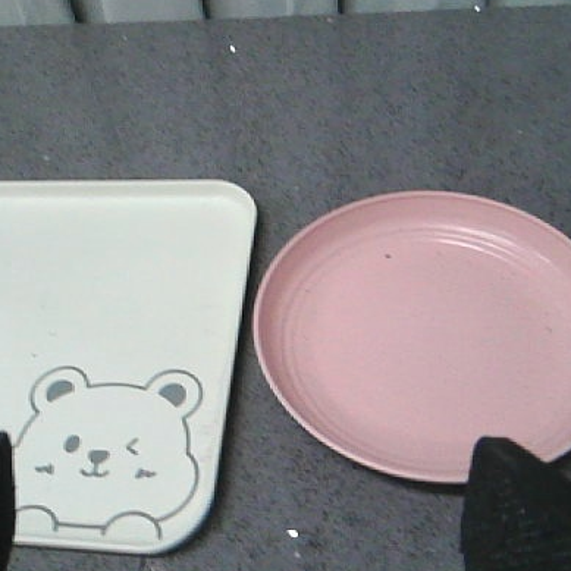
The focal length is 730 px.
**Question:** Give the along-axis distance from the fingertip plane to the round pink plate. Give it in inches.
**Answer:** 11.9

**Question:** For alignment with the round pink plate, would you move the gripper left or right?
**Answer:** right

